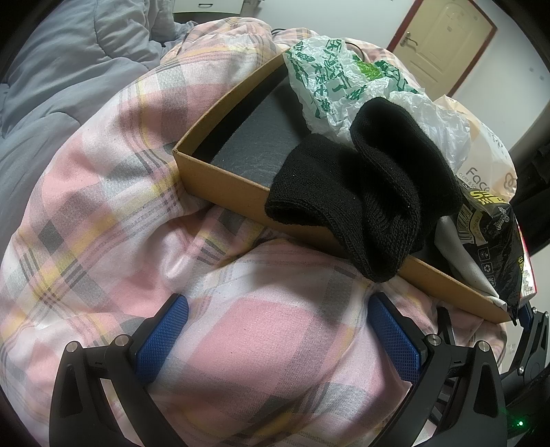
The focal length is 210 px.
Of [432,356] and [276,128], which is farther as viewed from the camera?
[276,128]

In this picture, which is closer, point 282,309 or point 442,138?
point 282,309

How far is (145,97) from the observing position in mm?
90

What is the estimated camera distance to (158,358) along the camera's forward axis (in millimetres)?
66

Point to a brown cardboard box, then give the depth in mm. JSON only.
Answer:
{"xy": [220, 193], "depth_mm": 104}

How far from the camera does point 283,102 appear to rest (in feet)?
0.582

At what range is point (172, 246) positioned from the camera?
0.111m

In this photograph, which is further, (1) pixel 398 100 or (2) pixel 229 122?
(2) pixel 229 122

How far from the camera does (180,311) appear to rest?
0.304 ft

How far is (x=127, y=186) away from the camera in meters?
0.088

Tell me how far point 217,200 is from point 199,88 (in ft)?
0.267

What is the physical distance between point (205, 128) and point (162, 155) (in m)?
0.032

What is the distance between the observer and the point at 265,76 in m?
0.162

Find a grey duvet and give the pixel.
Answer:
[62,69]

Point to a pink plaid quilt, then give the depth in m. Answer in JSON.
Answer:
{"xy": [103, 206], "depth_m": 0.080}

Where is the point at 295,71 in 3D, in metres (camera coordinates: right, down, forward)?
(0.018, -0.145, 0.149)

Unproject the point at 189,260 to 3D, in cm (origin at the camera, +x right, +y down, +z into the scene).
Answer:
(-4.9, 1.6, 11.3)

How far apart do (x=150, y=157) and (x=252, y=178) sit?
67 millimetres

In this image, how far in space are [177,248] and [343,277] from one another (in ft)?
0.304

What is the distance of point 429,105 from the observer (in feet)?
0.371
